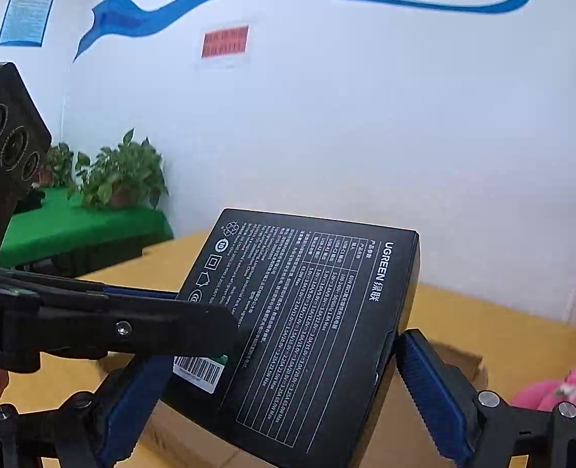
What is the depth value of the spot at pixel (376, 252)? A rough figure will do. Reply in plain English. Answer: Measured from the camera, the spot at pixel (376, 252) is 122 mm away.
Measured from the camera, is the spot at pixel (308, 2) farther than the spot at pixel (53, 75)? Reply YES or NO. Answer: NO
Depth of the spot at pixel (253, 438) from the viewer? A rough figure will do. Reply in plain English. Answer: The spot at pixel (253, 438) is at a depth of 97 mm.
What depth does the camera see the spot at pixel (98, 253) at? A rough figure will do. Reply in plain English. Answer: The spot at pixel (98, 253) is at a depth of 1182 mm.
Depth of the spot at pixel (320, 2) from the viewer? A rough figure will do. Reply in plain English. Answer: The camera's distance to the spot at pixel (320, 2) comes out to 857 mm.
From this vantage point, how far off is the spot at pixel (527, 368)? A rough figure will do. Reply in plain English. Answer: Looking through the camera, the spot at pixel (527, 368) is about 480 mm away.
